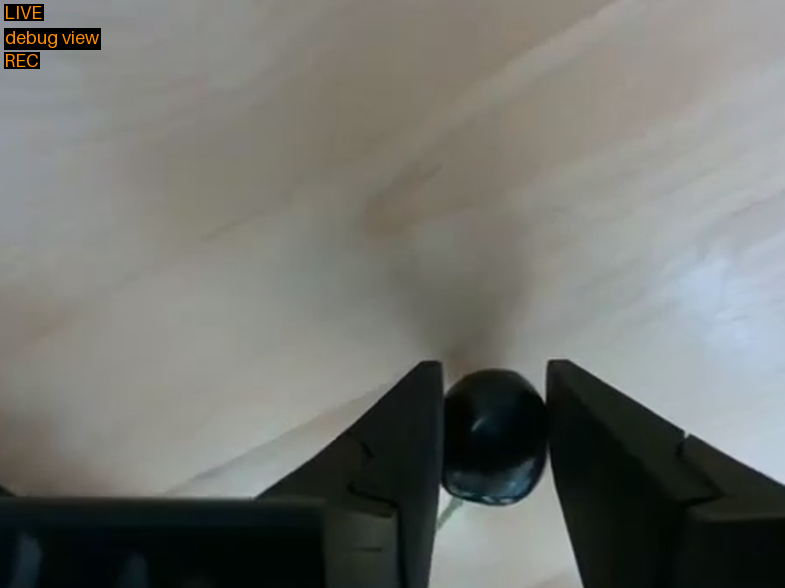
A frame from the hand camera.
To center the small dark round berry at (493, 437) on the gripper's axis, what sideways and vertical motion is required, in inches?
Right by 0.1 inches, down by 0.2 inches
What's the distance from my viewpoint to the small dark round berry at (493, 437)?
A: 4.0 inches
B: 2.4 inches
A
